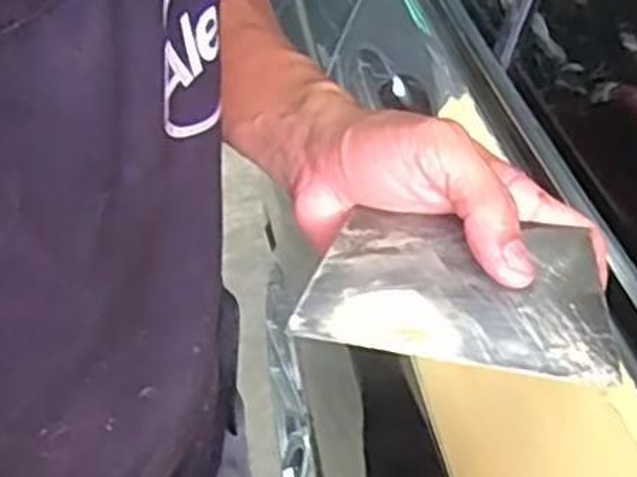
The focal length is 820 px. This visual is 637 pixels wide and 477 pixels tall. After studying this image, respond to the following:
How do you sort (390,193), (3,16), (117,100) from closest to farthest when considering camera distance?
(3,16) → (117,100) → (390,193)

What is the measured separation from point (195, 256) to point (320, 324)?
108 mm

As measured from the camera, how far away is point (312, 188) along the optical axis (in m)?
0.38

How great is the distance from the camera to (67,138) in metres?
0.27

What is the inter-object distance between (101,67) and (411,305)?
5.74 inches

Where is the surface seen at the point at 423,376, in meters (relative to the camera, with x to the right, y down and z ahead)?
(0.070, 0.093, 0.550)

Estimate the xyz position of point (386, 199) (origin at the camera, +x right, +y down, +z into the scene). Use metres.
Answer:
(0.029, -0.017, 0.354)

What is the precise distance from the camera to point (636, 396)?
389mm

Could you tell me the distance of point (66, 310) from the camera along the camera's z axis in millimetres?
293

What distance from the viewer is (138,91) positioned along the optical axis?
0.29 metres

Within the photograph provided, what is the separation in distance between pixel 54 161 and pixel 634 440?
28.7 centimetres

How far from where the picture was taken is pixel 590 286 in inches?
12.86

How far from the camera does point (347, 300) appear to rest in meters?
0.32

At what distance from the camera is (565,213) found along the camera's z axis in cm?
35.3

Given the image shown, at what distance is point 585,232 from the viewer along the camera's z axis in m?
0.35

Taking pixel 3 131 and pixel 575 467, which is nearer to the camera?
pixel 3 131

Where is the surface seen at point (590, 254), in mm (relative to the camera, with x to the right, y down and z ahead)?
(112, 7, 338)

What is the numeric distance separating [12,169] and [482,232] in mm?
175

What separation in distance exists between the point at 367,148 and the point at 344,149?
1.2cm

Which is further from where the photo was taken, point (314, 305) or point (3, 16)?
point (314, 305)

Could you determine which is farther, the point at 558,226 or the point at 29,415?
the point at 558,226

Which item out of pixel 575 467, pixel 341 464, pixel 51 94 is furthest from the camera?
pixel 341 464

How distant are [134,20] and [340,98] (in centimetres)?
12.4
